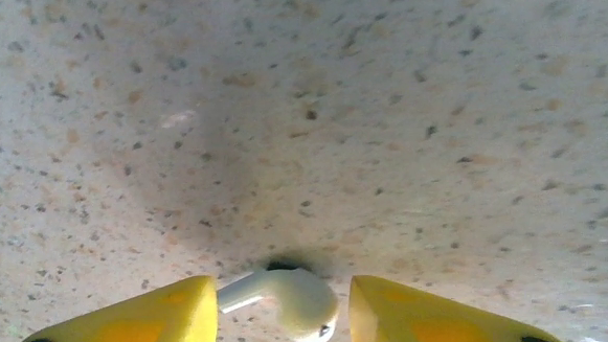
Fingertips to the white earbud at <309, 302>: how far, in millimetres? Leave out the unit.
6
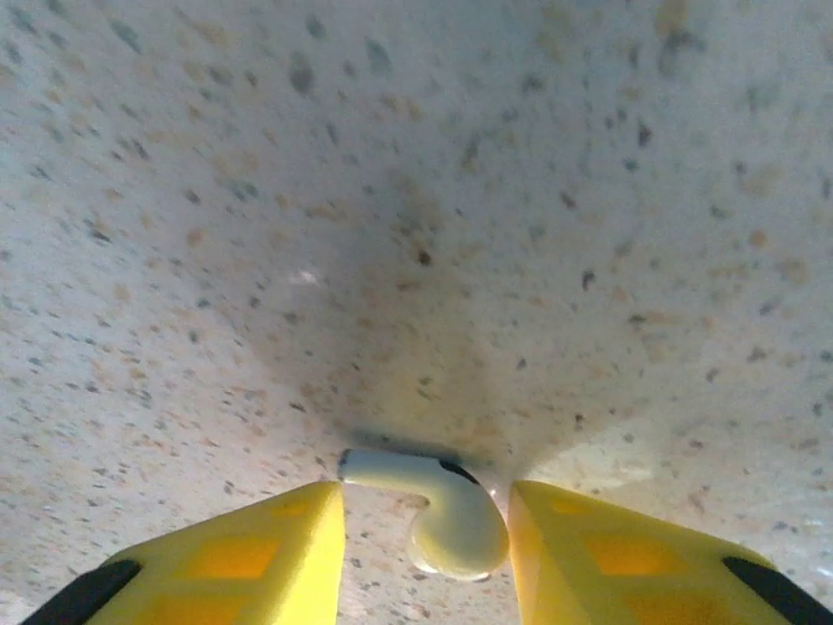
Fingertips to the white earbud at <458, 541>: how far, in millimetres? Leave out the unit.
9
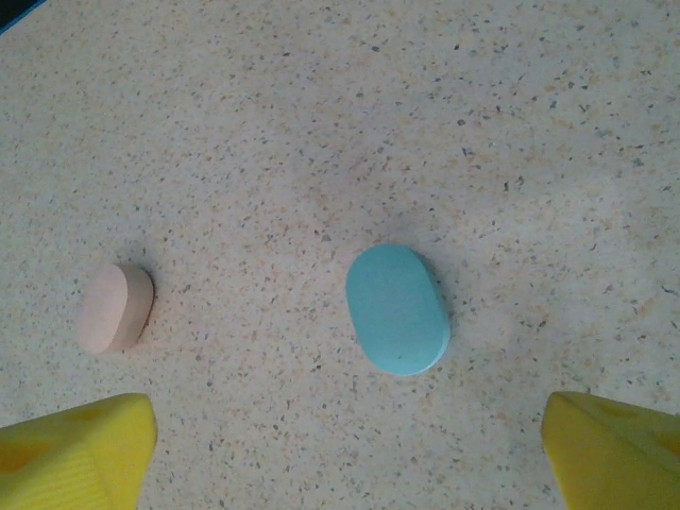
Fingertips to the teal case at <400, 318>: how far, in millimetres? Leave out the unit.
92
